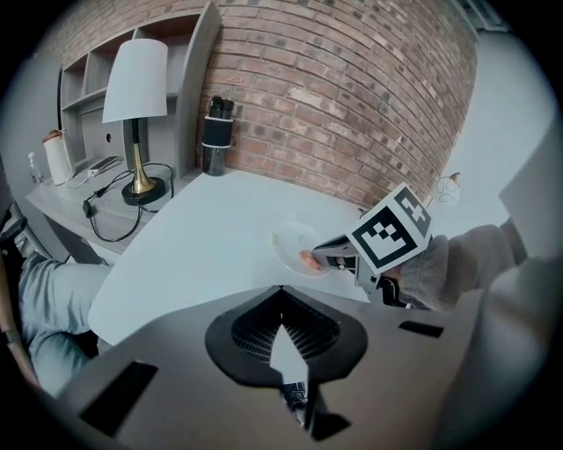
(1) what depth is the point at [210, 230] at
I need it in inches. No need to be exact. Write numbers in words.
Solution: ten inches
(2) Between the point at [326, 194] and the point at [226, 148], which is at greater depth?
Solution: the point at [326, 194]
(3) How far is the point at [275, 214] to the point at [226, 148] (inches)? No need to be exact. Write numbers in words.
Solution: eleven inches
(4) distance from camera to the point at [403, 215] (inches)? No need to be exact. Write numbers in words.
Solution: four inches
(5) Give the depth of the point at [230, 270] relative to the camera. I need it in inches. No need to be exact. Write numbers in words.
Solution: eight inches
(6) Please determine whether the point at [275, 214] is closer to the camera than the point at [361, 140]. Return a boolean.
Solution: true
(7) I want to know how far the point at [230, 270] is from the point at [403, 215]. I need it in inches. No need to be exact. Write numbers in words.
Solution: nine inches
